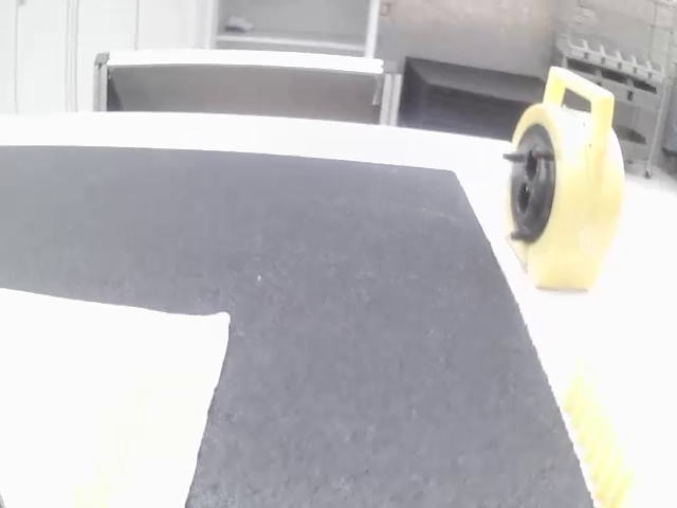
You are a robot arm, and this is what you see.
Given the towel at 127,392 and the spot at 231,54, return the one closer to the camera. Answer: The towel at 127,392
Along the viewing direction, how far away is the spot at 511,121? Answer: 2953 mm
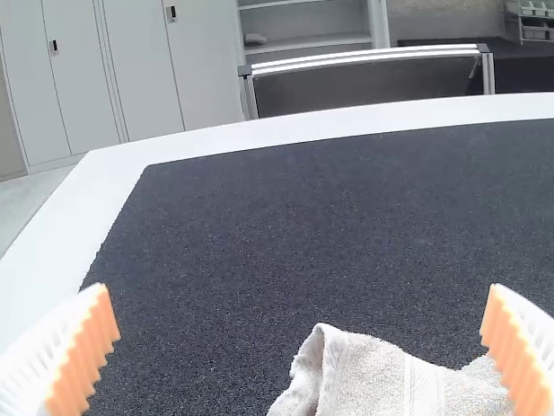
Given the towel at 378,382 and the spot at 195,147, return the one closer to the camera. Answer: The towel at 378,382
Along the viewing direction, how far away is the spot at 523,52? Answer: 3045 mm
